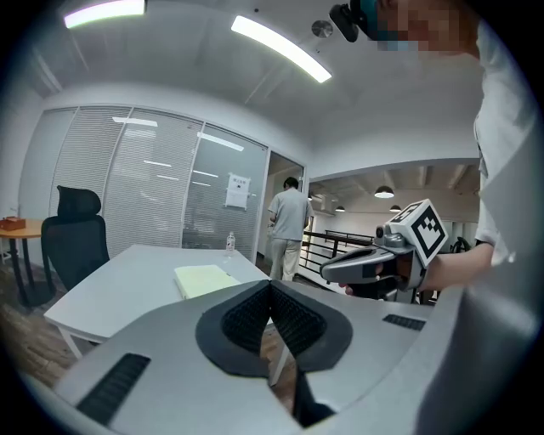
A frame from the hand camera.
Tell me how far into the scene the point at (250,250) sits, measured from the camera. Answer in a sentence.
Looking through the camera, the point at (250,250) is about 1.97m away.
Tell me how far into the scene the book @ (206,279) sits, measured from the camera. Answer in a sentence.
Looking through the camera, the book @ (206,279) is about 0.51m away.
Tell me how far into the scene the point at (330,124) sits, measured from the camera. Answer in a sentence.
Looking through the camera, the point at (330,124) is about 2.34m away.
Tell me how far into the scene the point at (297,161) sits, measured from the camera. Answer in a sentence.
Looking through the camera, the point at (297,161) is about 2.46m away.
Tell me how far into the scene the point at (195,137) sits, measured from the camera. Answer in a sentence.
Looking through the camera, the point at (195,137) is about 1.43m away.
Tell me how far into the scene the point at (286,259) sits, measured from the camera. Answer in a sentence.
Looking through the camera, the point at (286,259) is about 1.80m away.
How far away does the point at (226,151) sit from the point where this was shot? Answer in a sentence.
The range from the camera to the point at (226,151) is 1.69m.
